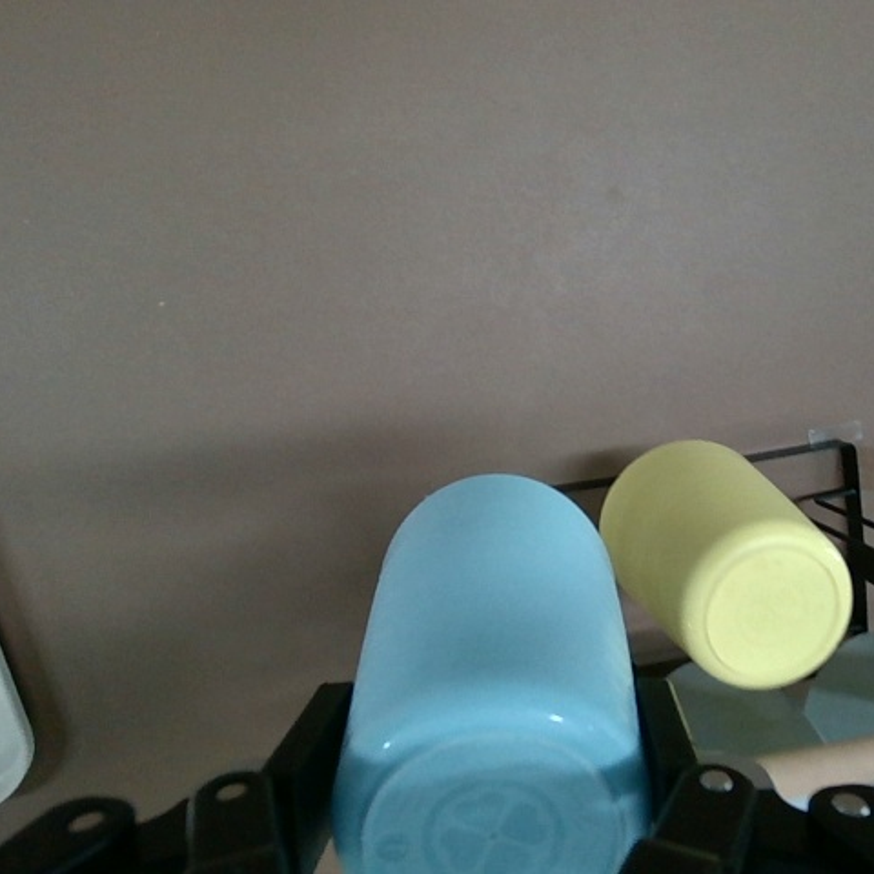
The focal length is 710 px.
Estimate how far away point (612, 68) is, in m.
0.35
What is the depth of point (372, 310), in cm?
35.0
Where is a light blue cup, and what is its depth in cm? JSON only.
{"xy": [492, 760], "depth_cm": 12.0}
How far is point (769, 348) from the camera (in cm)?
37.8
